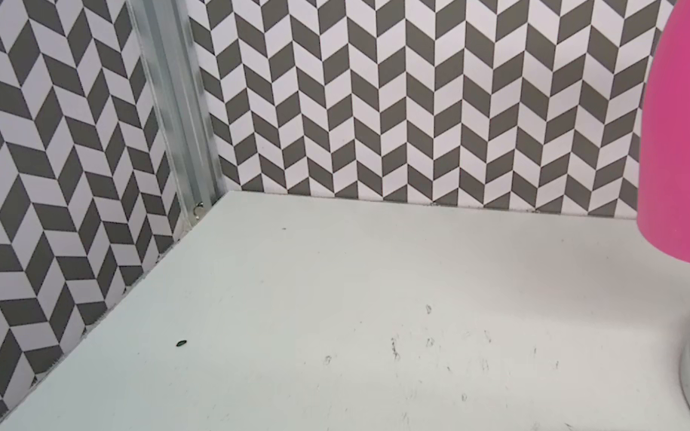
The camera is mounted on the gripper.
Of the spot at (277, 190) and the spot at (570, 289), the camera is farther from the spot at (277, 190).
The spot at (179, 295) sits 38 cm from the camera.
The actual distance between the spot at (197, 7) and the spot at (277, 190) is close to 17 cm.
Of the two, the spot at (197, 7) and the spot at (532, 306), the one nearest the camera is the spot at (532, 306).
The distance from the camera to the spot at (550, 119) comes out to 42 cm.
